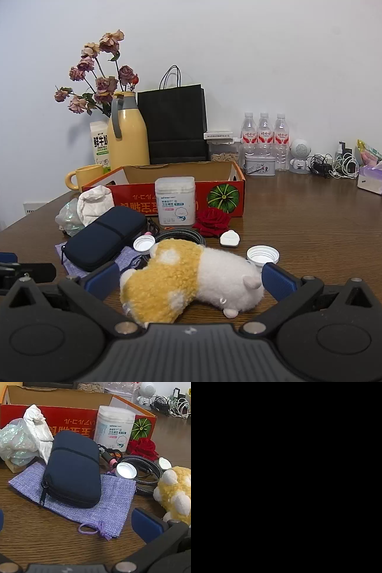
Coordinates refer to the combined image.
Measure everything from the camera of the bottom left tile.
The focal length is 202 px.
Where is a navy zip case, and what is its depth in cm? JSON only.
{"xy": [73, 469], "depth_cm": 23.9}
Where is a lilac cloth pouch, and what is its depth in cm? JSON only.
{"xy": [116, 499], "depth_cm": 23.7}
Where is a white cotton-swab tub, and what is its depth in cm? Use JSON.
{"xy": [114, 429], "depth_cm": 34.0}
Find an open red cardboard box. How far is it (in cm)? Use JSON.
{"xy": [69, 419], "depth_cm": 36.1}
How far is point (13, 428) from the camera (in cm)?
25.3
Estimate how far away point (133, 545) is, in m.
0.19
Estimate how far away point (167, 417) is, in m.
0.77
